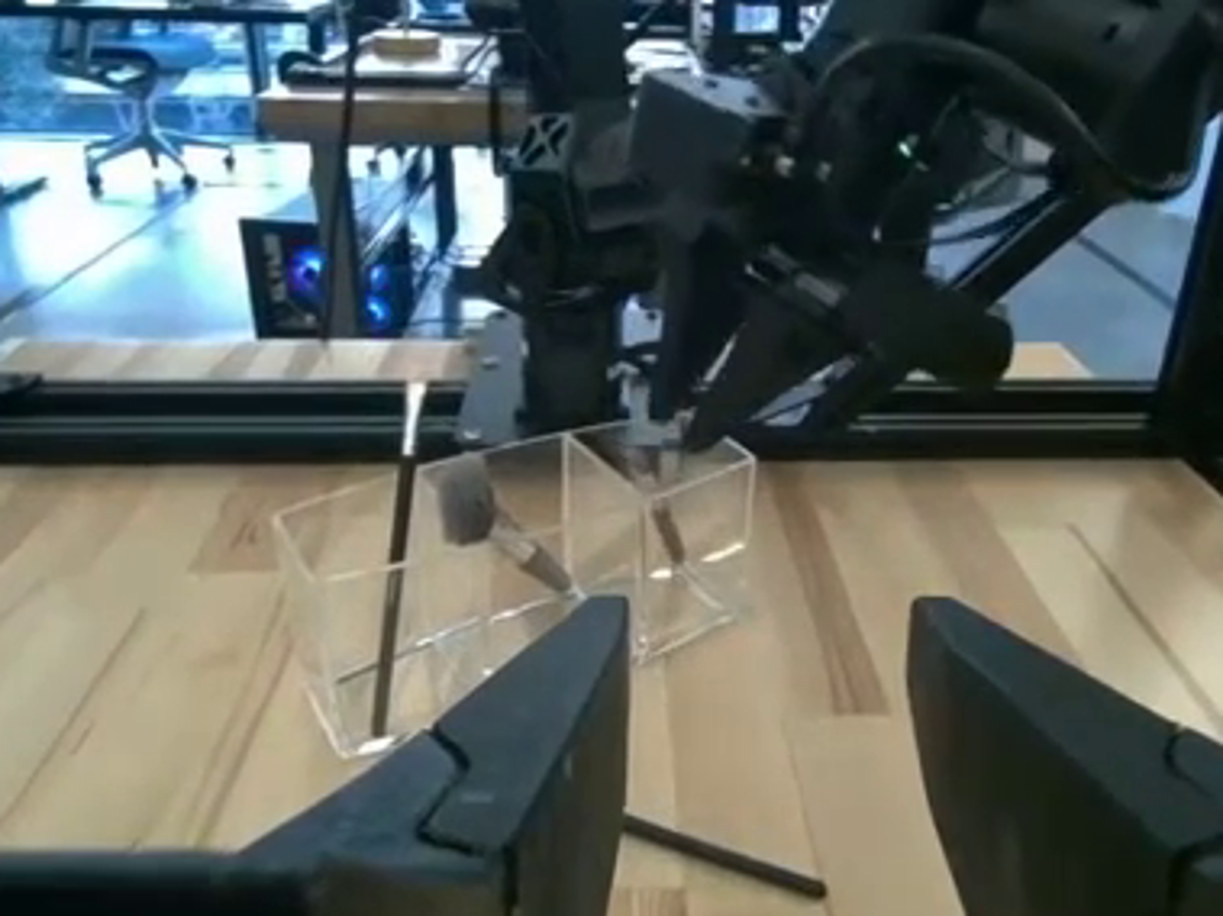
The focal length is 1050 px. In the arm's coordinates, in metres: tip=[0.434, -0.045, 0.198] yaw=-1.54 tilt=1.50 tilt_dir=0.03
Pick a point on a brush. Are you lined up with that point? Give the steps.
Brush: pixel (456, 478)
Going straight down, the gripper lands: below the image
Error right in the image ≈ -0.094 m
Error up in the image ≈ 0.252 m
Image right, in the arm's axes = (cos(yaw), sin(yaw)) = (cos(-1.54), sin(-1.54)) = (0.031, -1.000)
Image up, in the arm's axes = (-sin(yaw), cos(yaw)) = (1.000, 0.031)
Move = error right · image right + error up · image up = -0.094 · (0.031, -1.000) + 0.252 · (1.000, 0.031) = (0.249, 0.102) m
Goal = tip + move = (0.434, -0.045) + (0.249, 0.102) = (0.683, 0.057) m
Distance to move = √(0.249² + 0.102²) = 0.269 m
Lined up (within 0.02 m)? 0.269 ≥ 0.02, so no
